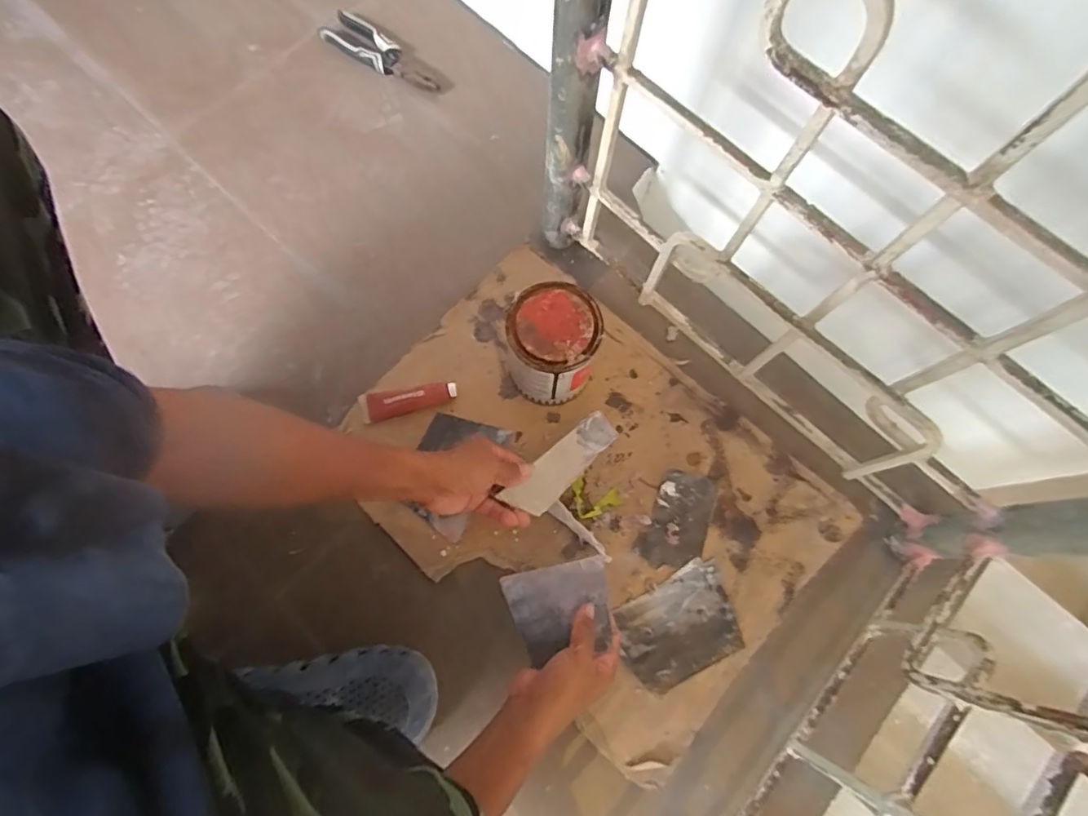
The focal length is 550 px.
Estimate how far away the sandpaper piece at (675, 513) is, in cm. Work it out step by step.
Opposite edges: (697, 474), (657, 568)
Actual span across the view ≈ 11.7 cm
Apparent span = √((697 - 657)² + (568 - 474)²) = 102 px
Depth = focal length · actual span / apparent span = 550 · 11.7 / 102 = 63.1 cm
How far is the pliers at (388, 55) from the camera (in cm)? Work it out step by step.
Opposite edges: (327, 27), (436, 92)
Actual span across the view ≈ 18.9 cm
Apparent span = √((436 - 327)² + (92 - 27)²) = 127 px
Depth = focal length · actual span / apparent span = 550 · 18.9 / 127 = 81.9 cm
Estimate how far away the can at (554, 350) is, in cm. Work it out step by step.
Opposite edges: (554, 281), (554, 405)
Actual span across the view ≈ 14.4 cm
Apparent span = 405 - 281 = 124 px
Depth = focal length · actual span / apparent span = 550 · 14.4 / 124 = 63.9 cm
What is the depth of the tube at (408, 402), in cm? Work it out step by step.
Opposite edges: (363, 409), (457, 395)
Actual span across the view ≈ 11.8 cm
Apparent span = √((457 - 363)² + (409 - 395)²) = 95 px
Depth = focal length · actual span / apparent span = 550 · 11.8 / 95 = 68.3 cm
